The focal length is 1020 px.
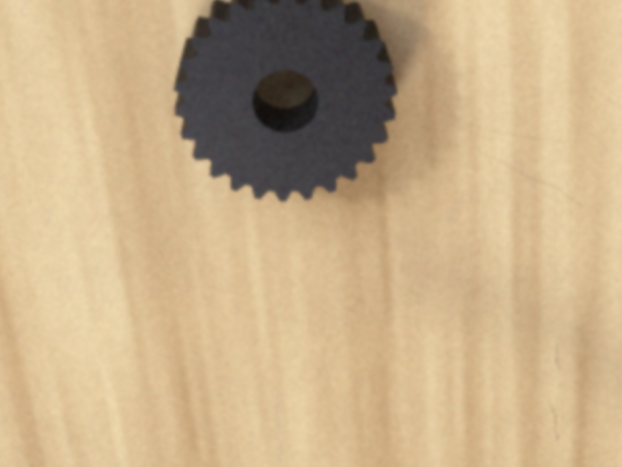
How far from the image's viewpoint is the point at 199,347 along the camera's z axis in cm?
21.4

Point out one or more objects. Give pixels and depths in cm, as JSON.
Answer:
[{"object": "gear", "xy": [298, 131], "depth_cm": 17.9}]

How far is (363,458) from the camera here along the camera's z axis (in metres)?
0.230

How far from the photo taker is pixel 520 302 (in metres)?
0.212

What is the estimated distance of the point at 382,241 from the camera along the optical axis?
0.669ft

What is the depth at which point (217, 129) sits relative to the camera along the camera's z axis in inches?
7.01

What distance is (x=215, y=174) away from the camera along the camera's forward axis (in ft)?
0.598
